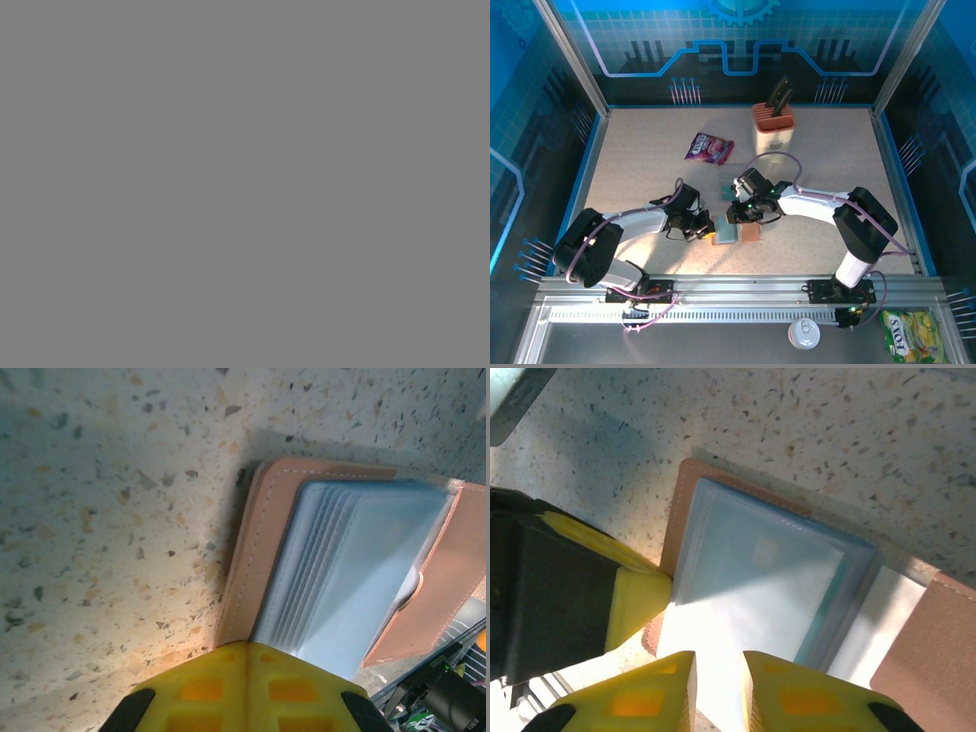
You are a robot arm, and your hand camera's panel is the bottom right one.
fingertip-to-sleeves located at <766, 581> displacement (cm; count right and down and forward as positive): [+2, -1, +3]
